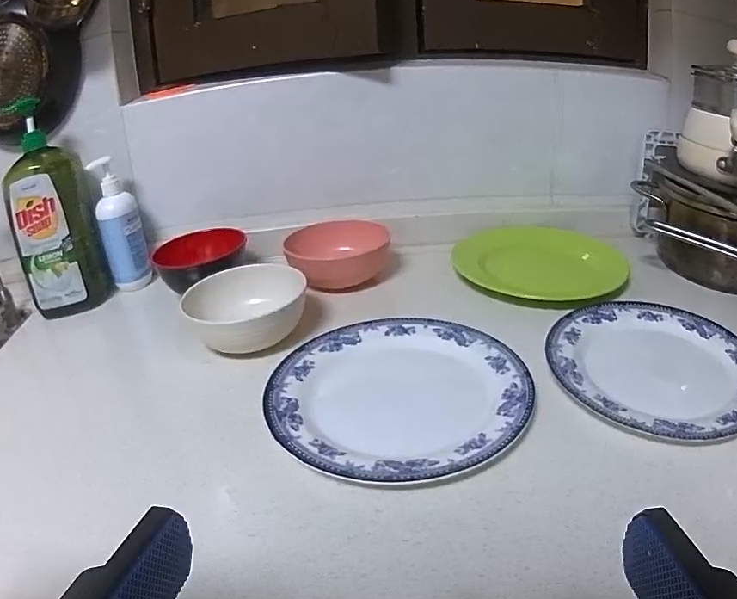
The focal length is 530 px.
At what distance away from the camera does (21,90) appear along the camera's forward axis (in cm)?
52.7

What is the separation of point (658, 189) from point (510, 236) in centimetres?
21.0

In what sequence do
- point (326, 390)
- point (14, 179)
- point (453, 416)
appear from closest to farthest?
1. point (453, 416)
2. point (326, 390)
3. point (14, 179)

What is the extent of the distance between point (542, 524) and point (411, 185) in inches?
18.68

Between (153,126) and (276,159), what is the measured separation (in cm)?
16.7

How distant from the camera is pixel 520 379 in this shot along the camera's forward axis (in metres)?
0.39

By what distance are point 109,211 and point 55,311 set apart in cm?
14.4

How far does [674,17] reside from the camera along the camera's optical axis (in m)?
0.55

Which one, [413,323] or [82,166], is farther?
[82,166]

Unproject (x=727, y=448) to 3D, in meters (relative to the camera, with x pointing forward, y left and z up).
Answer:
(0.307, -0.259, -0.102)

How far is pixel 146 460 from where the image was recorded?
0.36 meters

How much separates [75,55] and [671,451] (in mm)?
749

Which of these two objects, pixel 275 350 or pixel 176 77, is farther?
pixel 176 77

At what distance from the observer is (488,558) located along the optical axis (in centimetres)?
26.2

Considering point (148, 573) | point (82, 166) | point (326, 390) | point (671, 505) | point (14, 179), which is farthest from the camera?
point (82, 166)

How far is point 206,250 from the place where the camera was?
620mm

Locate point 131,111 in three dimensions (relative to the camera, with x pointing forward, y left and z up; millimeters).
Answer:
(597, 302, 243)

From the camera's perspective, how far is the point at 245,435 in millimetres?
376

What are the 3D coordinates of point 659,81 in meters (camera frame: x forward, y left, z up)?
(0.594, -0.381, 0.305)

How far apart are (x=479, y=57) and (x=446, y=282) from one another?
31.2 centimetres

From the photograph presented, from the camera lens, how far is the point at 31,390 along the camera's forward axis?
0.46 metres

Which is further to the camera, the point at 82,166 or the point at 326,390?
the point at 82,166

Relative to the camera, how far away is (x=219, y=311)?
20.34 inches
